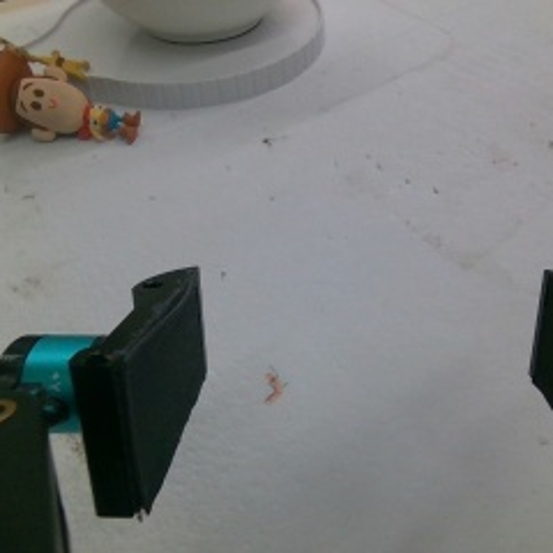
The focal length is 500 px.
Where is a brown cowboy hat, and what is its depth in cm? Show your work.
Location: (10, 67)
Endpoints: (0, 132), (11, 52)
Size in the image = √((11 - 0)² + (132 - 52)²) = 81 px
True size ≈ 4.0 cm
Depth = focal length · true size / size in the image = 500 · 4.0 / 81 = 24.7 cm
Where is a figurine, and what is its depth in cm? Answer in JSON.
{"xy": [38, 102], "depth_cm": 24.7}
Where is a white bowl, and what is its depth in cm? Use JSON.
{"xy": [176, 28], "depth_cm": 28.4}
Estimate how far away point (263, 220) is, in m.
0.223
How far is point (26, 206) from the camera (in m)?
0.229
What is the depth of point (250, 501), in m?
0.143
